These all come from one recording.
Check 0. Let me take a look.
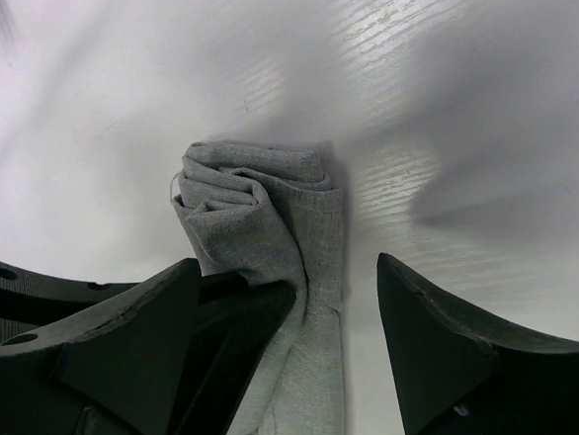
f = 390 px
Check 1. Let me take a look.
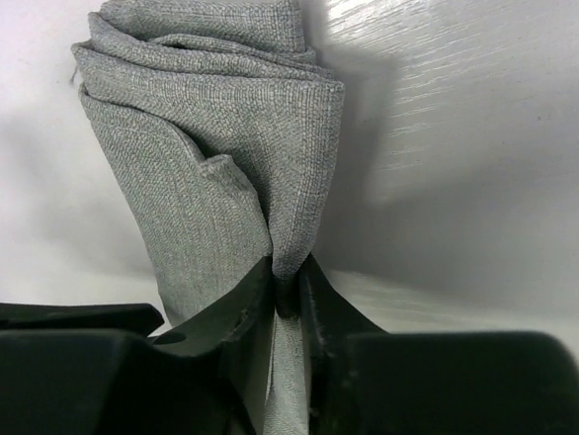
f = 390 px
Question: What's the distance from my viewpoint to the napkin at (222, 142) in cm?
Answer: Roughly 12.9 cm.

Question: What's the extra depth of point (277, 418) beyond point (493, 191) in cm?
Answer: Just about 8.6 cm.

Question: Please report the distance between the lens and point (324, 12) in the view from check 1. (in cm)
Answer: Point (324, 12) in the view from check 1 sits about 10.0 cm away.

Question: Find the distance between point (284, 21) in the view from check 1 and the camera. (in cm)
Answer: Looks like 10.2 cm.

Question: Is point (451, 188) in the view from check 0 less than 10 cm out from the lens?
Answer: No.

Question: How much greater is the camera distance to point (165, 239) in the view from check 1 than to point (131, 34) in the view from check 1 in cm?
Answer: by 4.5 cm

